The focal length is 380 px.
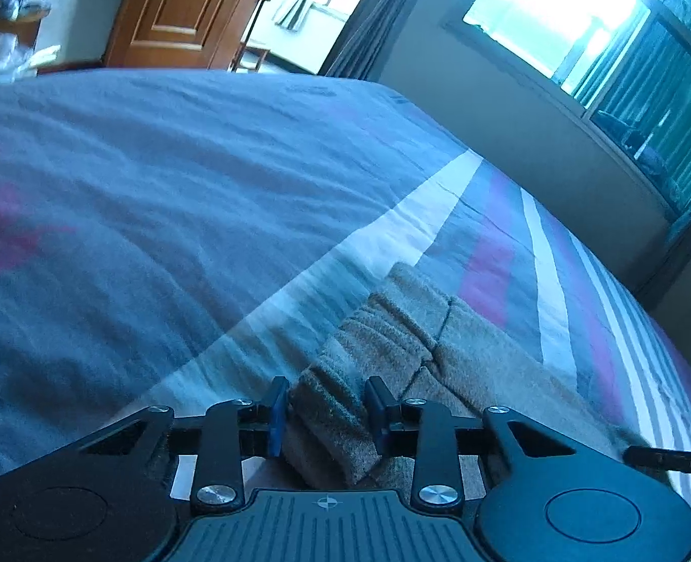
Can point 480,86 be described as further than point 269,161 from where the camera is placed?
Yes

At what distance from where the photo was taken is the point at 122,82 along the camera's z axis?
0.988ft

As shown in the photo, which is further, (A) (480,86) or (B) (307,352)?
(A) (480,86)

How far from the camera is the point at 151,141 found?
255 mm

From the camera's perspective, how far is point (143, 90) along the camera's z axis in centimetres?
31.0

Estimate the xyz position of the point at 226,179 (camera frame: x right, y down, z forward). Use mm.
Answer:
(-91, -78, 272)

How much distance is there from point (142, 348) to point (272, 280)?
94 mm

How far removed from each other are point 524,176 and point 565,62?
2.441 feet

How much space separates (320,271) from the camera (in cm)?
25.4

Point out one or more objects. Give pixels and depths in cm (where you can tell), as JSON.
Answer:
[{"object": "striped bed", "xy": [176, 208], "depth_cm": 22.0}, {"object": "curtained window", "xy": [555, 20]}, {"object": "wooden door", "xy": [186, 5], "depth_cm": 131.0}]

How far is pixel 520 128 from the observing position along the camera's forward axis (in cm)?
152.9

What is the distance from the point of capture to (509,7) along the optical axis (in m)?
1.436

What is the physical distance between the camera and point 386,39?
1444 mm

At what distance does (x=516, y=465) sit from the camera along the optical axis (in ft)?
0.211

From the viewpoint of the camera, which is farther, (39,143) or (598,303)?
(598,303)

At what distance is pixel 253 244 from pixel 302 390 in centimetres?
12.6

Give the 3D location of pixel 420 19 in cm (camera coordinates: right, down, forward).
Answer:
(36.2, -121.3, 141.9)

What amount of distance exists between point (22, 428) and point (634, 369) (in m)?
0.741
